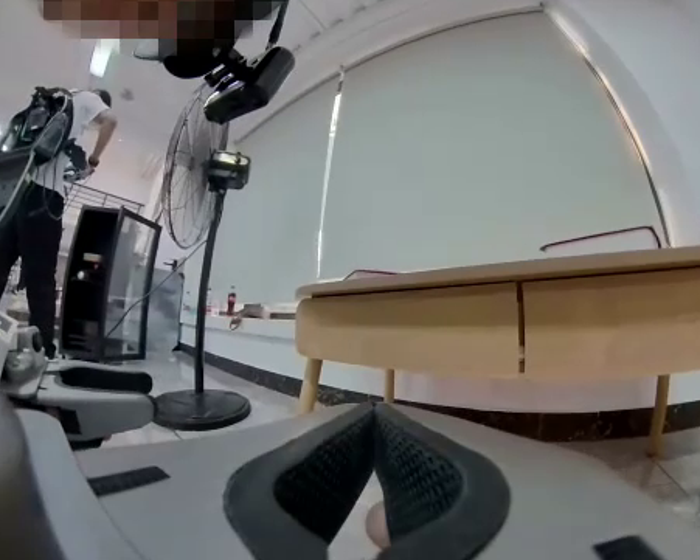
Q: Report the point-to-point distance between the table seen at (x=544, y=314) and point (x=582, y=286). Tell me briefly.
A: About 2.2 in apart.
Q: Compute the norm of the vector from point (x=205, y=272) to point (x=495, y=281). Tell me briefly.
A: About 39.7 in, straight-line.
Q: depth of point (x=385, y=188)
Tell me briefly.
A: 48.4 in from the camera.
